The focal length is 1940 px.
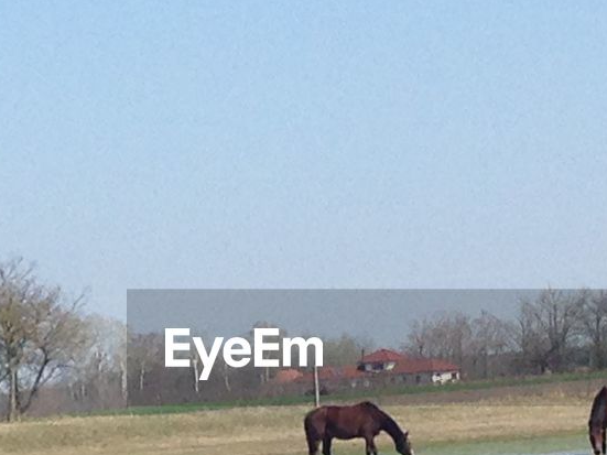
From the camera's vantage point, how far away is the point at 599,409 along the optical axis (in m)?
41.3

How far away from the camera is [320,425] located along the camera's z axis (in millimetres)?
46295

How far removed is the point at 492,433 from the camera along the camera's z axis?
54.6 m

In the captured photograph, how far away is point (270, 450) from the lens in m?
52.9

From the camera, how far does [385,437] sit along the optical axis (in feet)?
184

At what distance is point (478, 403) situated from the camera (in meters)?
69.1

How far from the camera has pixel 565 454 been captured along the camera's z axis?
44162 mm

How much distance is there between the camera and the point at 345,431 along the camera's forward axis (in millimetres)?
46400
